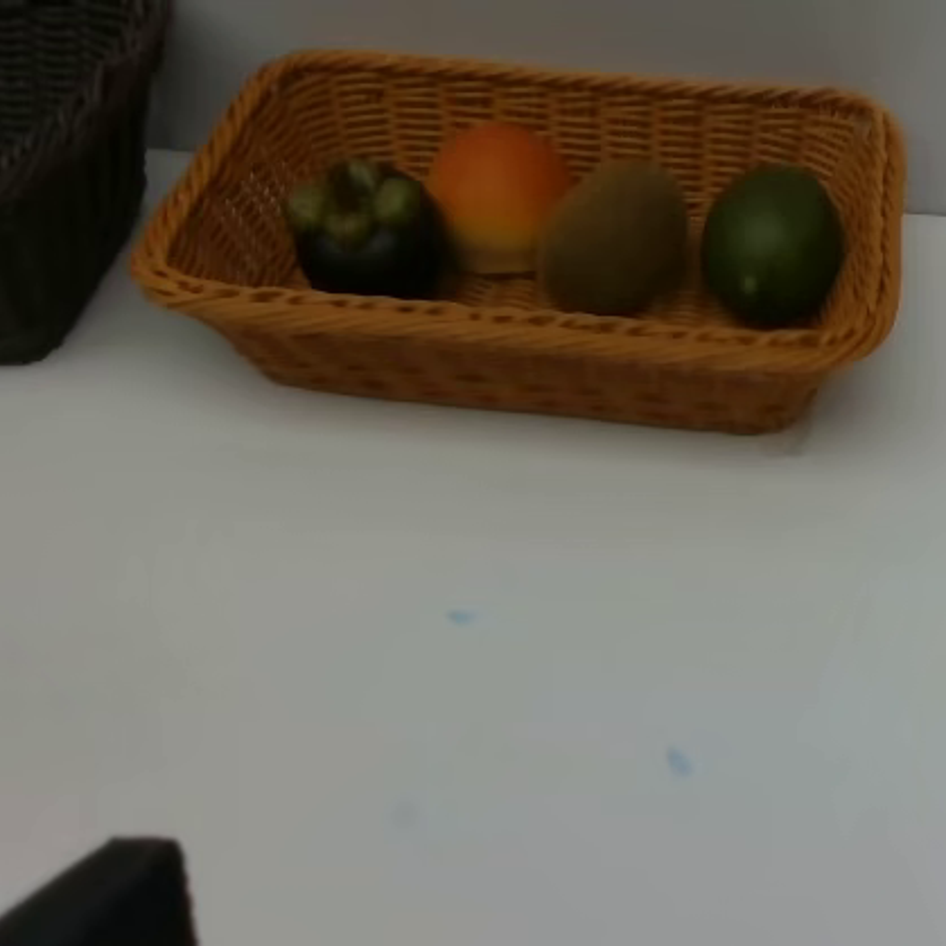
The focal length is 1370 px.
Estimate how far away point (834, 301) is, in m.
0.584
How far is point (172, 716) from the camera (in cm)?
47.0
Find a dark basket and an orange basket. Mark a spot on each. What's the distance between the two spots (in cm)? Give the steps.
Dark basket: at (44, 136), depth ≈ 53.9 cm
Orange basket: at (513, 375), depth ≈ 55.2 cm
Difference in the image plane ≈ 20.2 cm
Depth difference = 55.2 − 53.9 = 1.3 cm
Distance = √(difference in the image plane² + depth difference²) = √(20.2² + 1.3²) = 20.2 cm
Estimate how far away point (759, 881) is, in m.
0.434
